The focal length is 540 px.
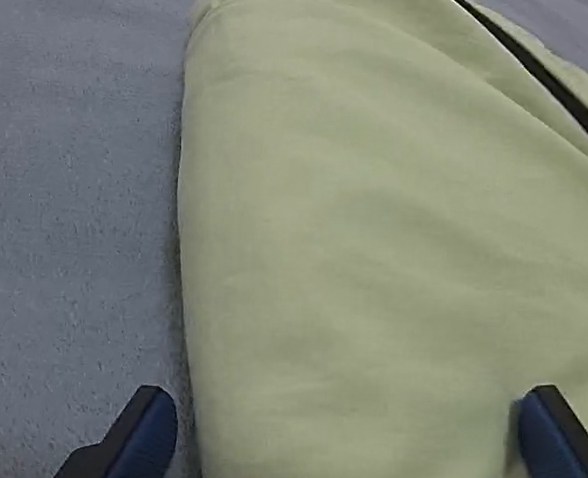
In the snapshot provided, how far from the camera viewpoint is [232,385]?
0.347 ft

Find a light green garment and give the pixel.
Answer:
(406, 232)

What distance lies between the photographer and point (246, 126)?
0.451 ft

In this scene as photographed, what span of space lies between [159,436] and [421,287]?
67 millimetres

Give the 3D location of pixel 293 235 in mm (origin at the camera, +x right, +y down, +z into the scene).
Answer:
(0, -1, 121)

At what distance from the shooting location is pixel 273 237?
0.396 ft

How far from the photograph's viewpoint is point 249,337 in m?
0.110

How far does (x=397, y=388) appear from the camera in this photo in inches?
4.20

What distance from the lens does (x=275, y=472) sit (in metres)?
0.094

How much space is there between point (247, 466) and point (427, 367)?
0.144 feet

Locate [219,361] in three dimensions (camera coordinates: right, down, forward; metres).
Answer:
(-0.016, 0.025, 0.110)

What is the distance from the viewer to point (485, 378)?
0.384 feet

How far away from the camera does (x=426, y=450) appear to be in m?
0.101

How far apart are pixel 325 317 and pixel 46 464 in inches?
2.88

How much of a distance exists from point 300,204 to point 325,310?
1.04 inches
